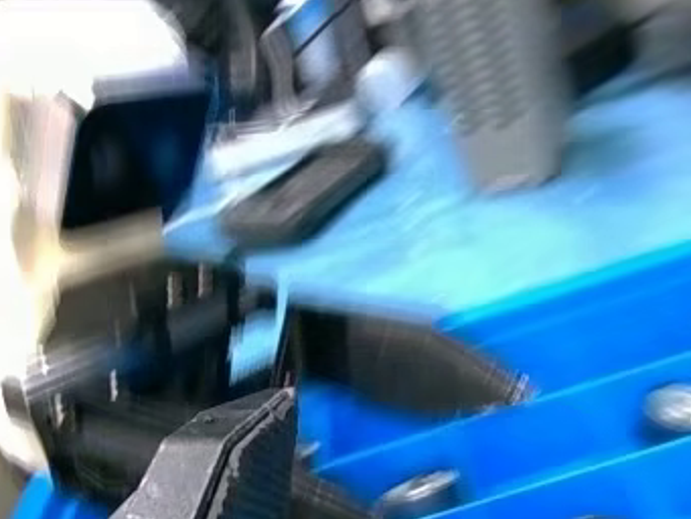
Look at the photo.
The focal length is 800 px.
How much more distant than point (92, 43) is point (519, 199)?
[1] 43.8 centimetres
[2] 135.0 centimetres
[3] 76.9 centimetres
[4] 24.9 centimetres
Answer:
1
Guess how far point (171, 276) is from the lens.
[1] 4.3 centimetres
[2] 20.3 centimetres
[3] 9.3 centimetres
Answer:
2
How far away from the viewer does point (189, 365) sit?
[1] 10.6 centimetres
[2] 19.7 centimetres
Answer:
2
